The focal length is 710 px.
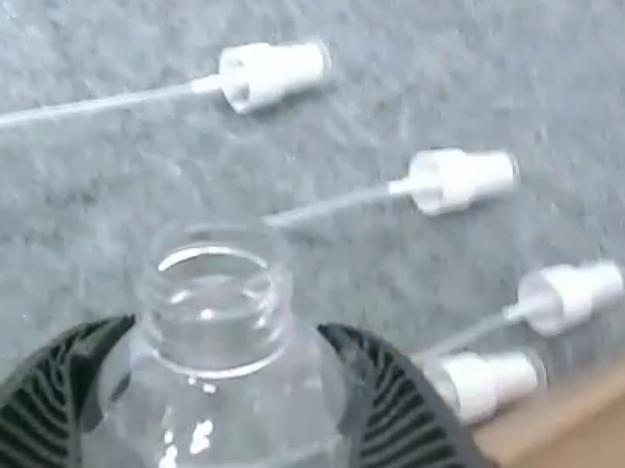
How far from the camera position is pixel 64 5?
0.876 ft

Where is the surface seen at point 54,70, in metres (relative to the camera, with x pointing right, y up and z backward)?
(-0.095, 0.060, -0.256)

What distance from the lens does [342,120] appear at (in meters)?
0.294

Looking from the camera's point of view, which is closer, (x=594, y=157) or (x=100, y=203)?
(x=100, y=203)

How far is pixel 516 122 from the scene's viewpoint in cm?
33.1

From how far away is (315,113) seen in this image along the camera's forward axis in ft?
0.954

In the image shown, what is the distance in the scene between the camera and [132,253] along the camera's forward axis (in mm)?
242

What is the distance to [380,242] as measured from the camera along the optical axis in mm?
281

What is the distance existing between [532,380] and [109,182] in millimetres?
173

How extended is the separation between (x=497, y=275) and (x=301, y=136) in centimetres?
9.8

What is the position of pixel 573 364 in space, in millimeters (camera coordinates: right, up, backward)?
(105, -52, -298)

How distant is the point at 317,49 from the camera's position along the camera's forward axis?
0.975 ft

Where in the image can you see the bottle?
(211, 394)

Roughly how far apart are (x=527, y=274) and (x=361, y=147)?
0.087 metres

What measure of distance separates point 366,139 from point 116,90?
0.102 m

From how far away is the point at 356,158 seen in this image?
0.952 feet

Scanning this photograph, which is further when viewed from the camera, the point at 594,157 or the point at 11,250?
the point at 594,157

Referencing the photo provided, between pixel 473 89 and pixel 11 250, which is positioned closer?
pixel 11 250
